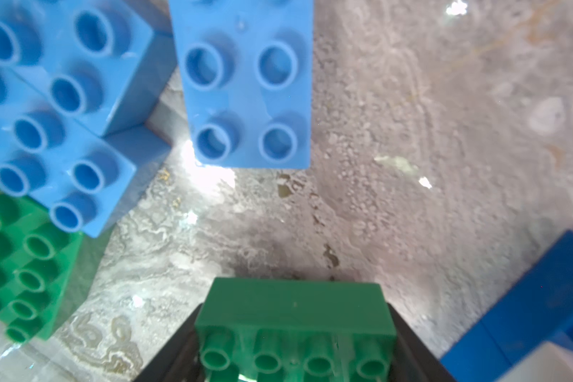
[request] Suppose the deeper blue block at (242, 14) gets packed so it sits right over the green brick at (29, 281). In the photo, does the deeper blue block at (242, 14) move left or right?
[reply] left
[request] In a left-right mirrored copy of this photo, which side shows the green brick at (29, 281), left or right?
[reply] right
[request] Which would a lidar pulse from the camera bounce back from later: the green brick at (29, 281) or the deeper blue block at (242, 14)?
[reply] the green brick
